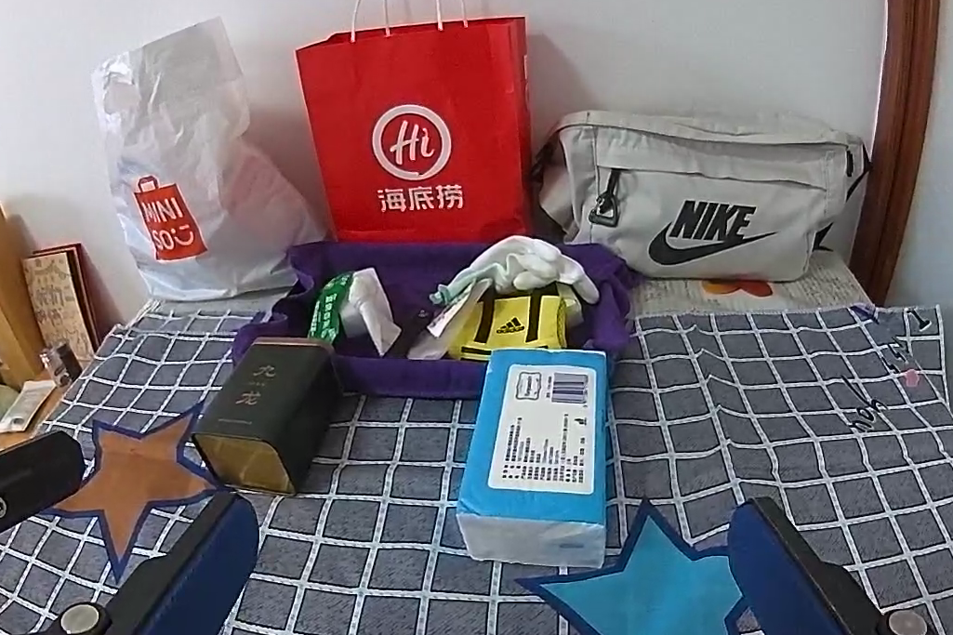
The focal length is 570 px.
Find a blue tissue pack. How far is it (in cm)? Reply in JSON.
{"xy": [531, 503], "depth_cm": 32.8}
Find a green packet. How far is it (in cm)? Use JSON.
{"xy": [330, 306], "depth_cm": 56.4}
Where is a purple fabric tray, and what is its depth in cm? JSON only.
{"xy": [413, 272], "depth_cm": 64.1}
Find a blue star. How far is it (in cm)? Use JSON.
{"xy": [655, 613], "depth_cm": 31.3}
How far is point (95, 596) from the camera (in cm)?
32.4
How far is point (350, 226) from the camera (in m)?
0.649
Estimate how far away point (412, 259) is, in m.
0.643
